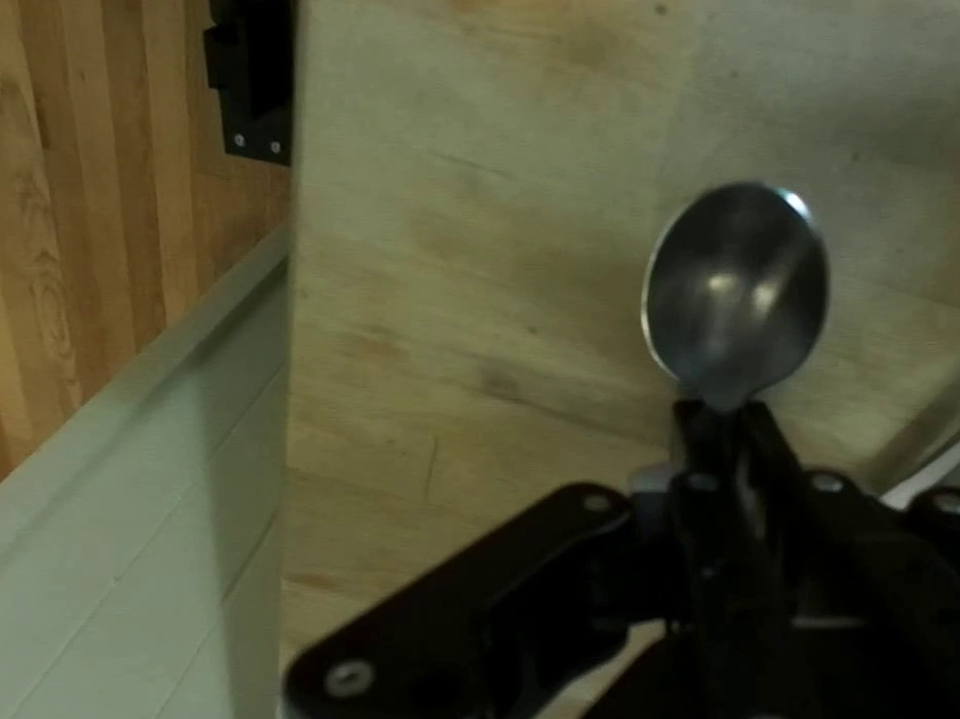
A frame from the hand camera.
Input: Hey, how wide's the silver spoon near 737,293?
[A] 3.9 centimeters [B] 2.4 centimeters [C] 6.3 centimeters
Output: A
